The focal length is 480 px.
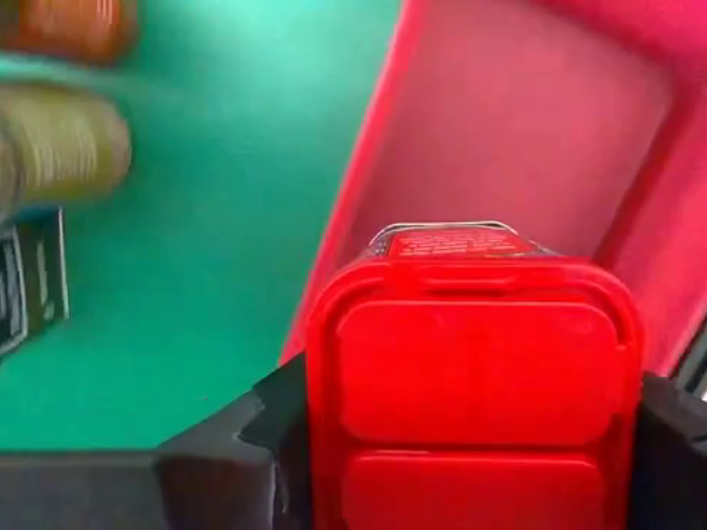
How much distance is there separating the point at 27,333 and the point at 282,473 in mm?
189

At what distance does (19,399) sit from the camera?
0.807 ft

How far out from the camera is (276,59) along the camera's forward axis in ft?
0.654

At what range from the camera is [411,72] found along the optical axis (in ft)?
0.649

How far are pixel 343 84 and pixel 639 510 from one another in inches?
7.13

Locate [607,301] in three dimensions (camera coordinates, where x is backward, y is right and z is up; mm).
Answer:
(-65, 37, -5)

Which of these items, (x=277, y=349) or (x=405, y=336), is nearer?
(x=405, y=336)

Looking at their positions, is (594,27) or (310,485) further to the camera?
(594,27)

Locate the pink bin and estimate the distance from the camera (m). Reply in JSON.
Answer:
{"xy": [545, 133], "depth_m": 0.202}

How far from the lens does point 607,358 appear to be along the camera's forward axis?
6.3cm

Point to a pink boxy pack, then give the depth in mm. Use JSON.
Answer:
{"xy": [473, 370], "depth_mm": 65}

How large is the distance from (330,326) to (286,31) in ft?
0.542

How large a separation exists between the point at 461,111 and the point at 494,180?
0.110ft

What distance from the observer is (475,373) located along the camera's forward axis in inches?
2.58

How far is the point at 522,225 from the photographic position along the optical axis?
0.701 feet

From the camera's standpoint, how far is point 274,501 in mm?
63

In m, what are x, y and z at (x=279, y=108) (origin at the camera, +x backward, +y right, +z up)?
(-0.204, -0.031, 0.066)

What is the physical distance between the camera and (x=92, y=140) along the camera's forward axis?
0.566 feet

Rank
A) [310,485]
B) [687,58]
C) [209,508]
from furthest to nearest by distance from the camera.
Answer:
[687,58], [310,485], [209,508]
